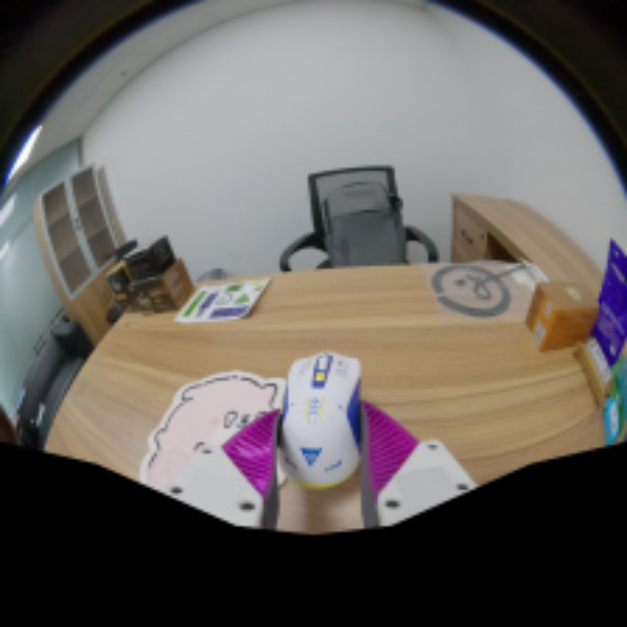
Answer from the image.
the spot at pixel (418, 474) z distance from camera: 7.3 cm
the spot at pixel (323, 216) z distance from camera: 108.3 cm
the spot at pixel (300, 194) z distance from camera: 145.1 cm
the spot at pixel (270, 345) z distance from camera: 36.7 cm
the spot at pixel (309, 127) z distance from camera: 116.2 cm
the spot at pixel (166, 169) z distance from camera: 144.3 cm
